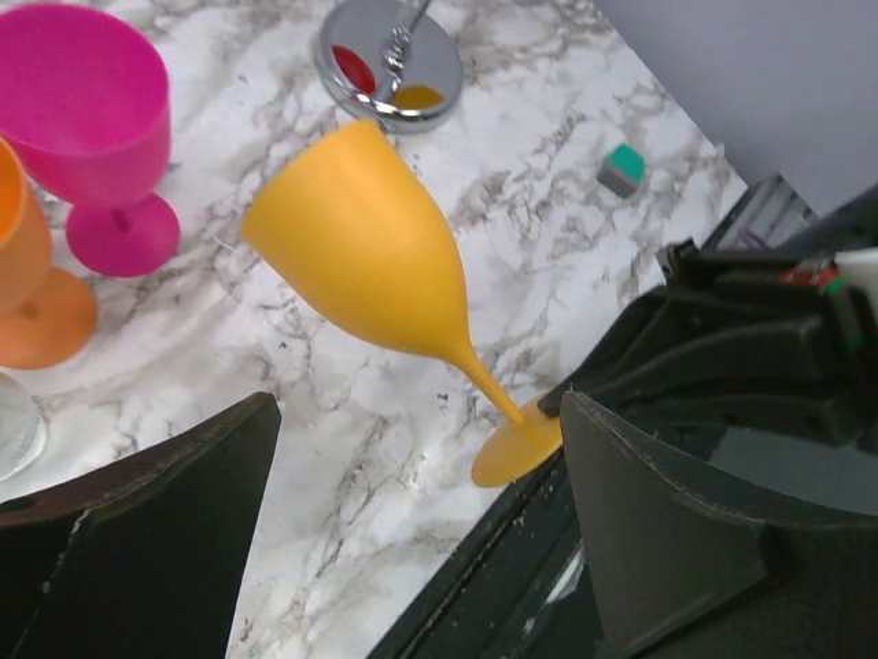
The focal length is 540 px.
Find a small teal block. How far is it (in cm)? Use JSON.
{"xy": [622, 168], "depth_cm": 58.8}
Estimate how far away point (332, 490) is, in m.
0.405
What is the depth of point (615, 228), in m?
0.588
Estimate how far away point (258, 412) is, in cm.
13.3
